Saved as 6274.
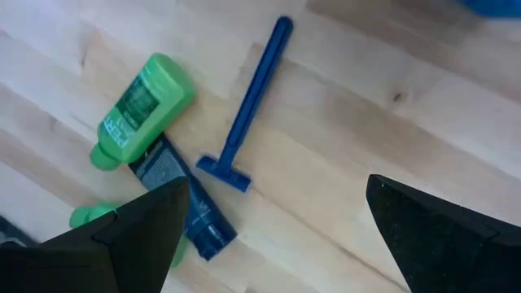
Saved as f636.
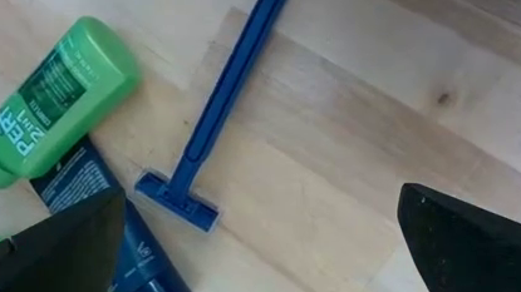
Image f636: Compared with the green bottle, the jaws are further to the right in the image.
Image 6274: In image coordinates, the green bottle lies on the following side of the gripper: left.
